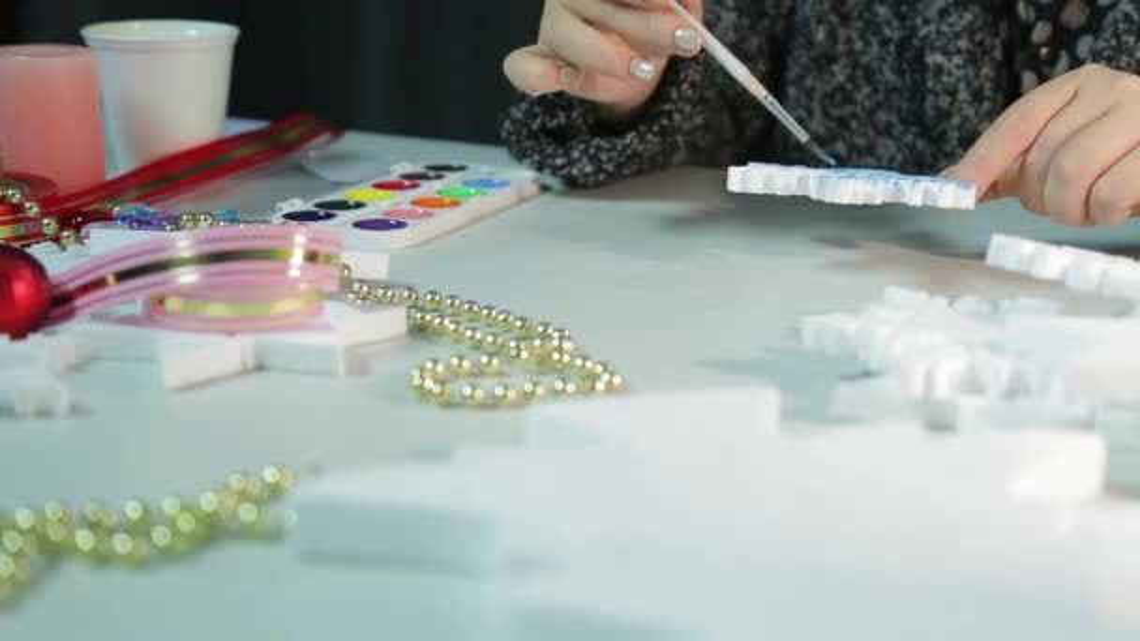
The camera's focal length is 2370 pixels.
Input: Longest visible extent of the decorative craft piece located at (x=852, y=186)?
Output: close to 13 cm
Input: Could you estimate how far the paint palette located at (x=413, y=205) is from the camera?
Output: Its depth is about 135 cm.
